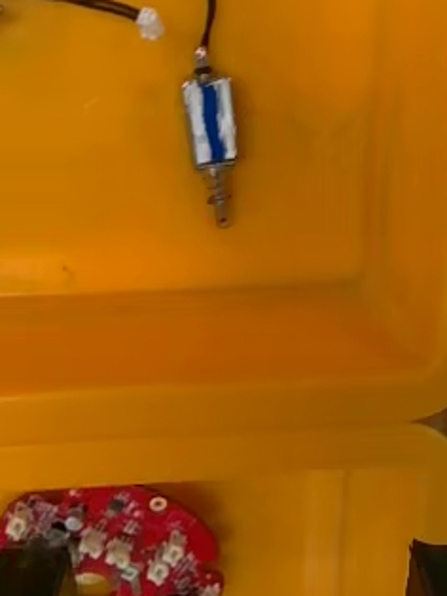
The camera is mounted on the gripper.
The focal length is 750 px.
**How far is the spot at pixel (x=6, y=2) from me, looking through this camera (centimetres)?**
23.1 centimetres

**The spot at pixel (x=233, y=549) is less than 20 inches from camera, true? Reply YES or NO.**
YES

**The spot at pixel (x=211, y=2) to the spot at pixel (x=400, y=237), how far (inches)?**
3.9 inches

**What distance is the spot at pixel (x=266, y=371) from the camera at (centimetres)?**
22.2 centimetres

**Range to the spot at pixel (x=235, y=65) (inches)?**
9.7 inches

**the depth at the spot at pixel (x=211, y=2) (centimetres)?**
23.6 centimetres

